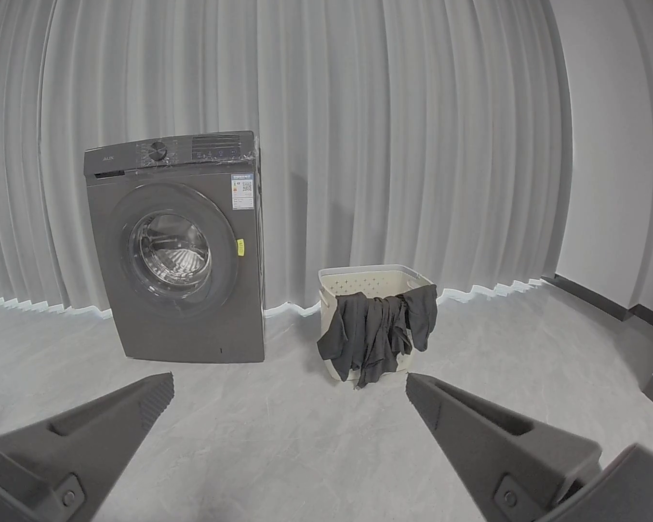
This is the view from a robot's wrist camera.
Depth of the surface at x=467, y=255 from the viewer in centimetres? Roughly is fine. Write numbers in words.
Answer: One hundred fifty centimetres.
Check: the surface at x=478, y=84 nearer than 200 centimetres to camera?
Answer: Yes.
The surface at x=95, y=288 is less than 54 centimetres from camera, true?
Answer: No.
